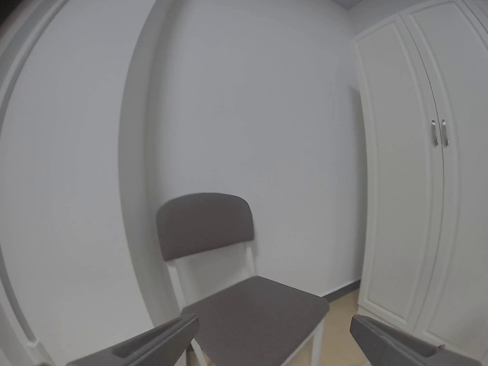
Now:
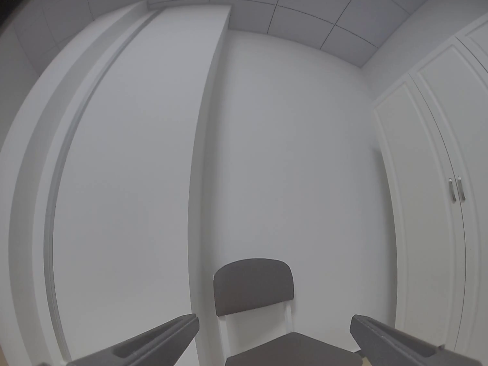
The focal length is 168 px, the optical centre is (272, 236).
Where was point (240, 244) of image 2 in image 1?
[191, 180]
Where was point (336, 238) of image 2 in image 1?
[302, 174]
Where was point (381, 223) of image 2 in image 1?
[352, 164]
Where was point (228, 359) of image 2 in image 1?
[184, 309]
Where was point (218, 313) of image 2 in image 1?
[165, 258]
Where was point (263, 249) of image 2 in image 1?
[218, 184]
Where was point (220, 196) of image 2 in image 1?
[167, 125]
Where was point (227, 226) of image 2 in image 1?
[176, 159]
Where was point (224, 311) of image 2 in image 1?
[172, 254]
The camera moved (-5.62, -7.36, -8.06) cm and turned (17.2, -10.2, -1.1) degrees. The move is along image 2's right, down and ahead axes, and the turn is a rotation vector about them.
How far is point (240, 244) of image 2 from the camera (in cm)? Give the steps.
Match in image 1: (191, 180)
Lens distortion: too large to triangulate
Depth ≈ 81.8 cm
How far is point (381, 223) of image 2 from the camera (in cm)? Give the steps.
Match in image 1: (352, 164)
Lens distortion: too large to triangulate
Depth ≈ 109.8 cm
